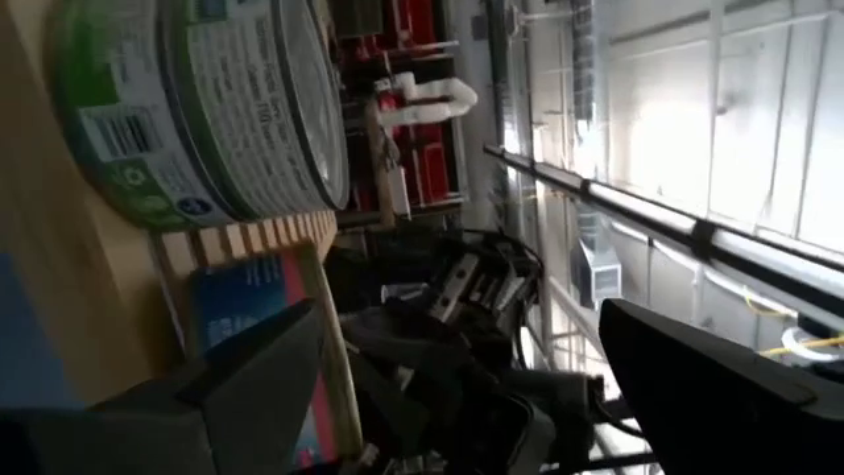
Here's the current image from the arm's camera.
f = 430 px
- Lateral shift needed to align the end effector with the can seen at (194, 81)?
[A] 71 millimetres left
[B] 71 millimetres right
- [A]
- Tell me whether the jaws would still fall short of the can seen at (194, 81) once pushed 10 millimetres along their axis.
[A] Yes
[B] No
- [A]
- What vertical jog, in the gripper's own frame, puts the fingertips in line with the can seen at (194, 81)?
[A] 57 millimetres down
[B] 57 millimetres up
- [B]
